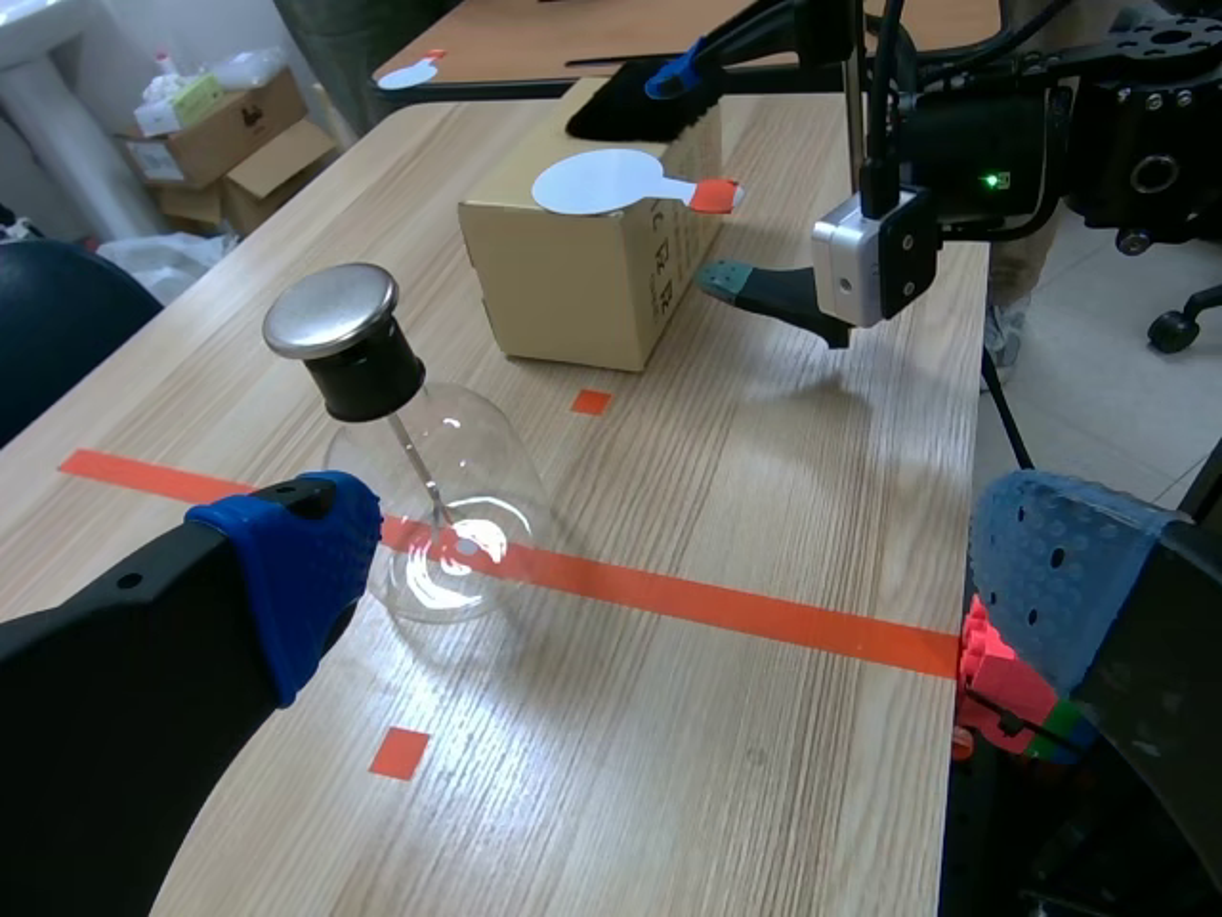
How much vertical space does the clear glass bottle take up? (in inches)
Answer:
6.1 in.
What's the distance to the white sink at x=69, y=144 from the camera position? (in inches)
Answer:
74.9 in.
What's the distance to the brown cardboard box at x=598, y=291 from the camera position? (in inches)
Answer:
16.1 in.
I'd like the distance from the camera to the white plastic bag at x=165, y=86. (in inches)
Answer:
73.4 in.
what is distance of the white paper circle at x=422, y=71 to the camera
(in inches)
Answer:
33.9 in.
